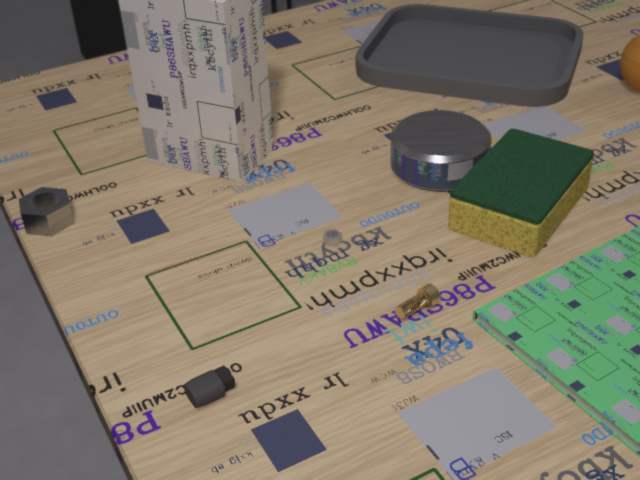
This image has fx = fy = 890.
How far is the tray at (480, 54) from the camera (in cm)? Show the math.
Real size ≈ 21.8 cm
Edges: (365, 40), (575, 66)
Apparent size = √((575 - 365)² + (66 - 40)²) = 212 px
Distance = focal length · real size / apparent size = 890 · 21.8 / 212 = 91.5 cm
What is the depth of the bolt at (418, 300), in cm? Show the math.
Real size ≈ 3.5 cm
Edges: (396, 314), (437, 290)
Apparent size = √((437 - 396)² + (314 - 290)²) = 48 px
Distance = focal length · real size / apparent size = 890 · 3.5 / 48 = 64.9 cm
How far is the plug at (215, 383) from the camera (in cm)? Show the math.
Real size ≈ 3.0 cm
Edges: (188, 396), (232, 376)
Apparent size = √((232 - 188)² + (396 - 376)²) = 48 px
Distance = focal length · real size / apparent size = 890 · 3.0 / 48 = 55.6 cm
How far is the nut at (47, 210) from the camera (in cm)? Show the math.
Real size ≈ 3.8 cm
Edges: (22, 217), (70, 205)
Apparent size = √((70 - 22)² + (217 - 205)²) = 49 px
Distance = focal length · real size / apparent size = 890 · 3.8 / 49 = 69.0 cm
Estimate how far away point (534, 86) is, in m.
0.847
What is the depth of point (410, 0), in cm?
107.3
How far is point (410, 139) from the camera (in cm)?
74.4
